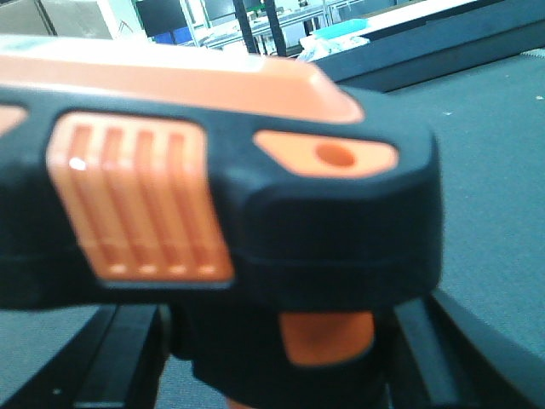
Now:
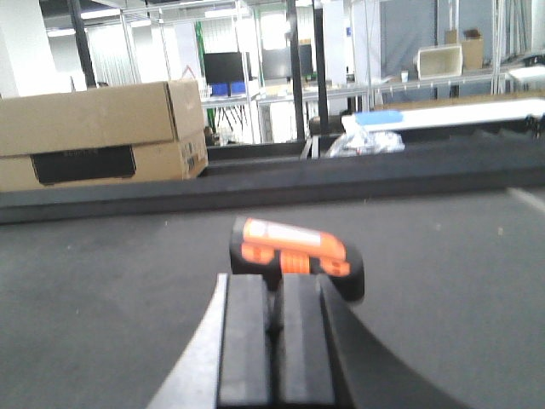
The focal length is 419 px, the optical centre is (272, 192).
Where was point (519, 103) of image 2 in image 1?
out of view
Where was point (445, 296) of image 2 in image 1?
[498, 205]
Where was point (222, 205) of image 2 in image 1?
hidden
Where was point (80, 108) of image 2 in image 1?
out of view
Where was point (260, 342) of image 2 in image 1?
moved
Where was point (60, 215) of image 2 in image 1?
out of view
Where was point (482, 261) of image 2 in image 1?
[532, 142]
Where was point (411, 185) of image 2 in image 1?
[398, 73]
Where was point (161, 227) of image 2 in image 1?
hidden
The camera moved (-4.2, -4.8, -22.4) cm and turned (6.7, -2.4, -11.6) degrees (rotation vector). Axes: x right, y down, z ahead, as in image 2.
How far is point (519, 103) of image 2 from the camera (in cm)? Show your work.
In image 1: out of view, so can't triangulate
Estimated depth ≈ 231.0 cm
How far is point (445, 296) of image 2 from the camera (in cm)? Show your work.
In image 1: (498, 205)
Lens distortion: small
Corrected for the turn = (498, 205) rotated by (-6.7, 2.4, 11.6) degrees = (513, 304)
Parallax in x = 513 − 445 = 68 px
Pixels from centre = 513 − 272 = 241 px
Depth = (focal length × move right − pixels from centre × move ahead) / parallax = (419 × (-4.2) − 241 × (-22.4)) / 68 = (-1759.8 − (-5398.4)) / 68 = 3638.6 / 68 = 53.5 cm
